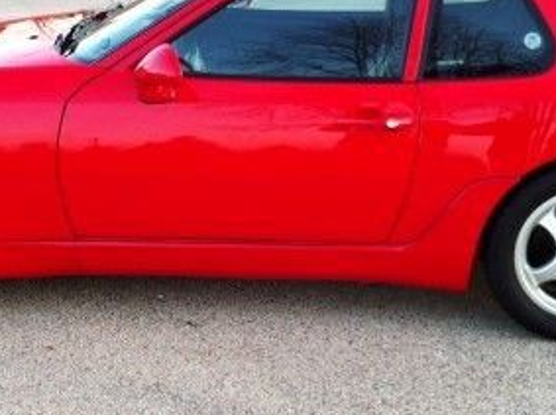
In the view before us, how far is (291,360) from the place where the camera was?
4.25 meters

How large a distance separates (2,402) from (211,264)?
904 millimetres

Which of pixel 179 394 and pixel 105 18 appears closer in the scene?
pixel 179 394

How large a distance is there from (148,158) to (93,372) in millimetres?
757

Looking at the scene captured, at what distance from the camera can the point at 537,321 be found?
14.3ft

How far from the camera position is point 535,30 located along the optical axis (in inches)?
170

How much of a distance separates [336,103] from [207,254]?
2.34ft

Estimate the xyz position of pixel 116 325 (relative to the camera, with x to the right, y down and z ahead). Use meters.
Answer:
(-0.60, 0.44, 4.55)

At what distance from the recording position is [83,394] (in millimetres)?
3998

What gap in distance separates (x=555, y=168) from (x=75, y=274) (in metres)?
1.76

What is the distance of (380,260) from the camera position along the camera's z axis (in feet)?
14.3

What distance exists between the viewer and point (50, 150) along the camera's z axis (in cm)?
427

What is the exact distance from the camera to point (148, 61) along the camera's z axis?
13.8ft

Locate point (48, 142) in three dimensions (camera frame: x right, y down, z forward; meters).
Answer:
(-0.79, -0.22, 4.27)

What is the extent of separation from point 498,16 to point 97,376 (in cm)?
186

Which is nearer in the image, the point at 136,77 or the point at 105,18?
the point at 136,77

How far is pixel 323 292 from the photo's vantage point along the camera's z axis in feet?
16.0

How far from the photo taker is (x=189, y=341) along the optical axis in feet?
14.5

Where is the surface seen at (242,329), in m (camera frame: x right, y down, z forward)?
(-0.13, 0.45, 4.52)

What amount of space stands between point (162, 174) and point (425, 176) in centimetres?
91
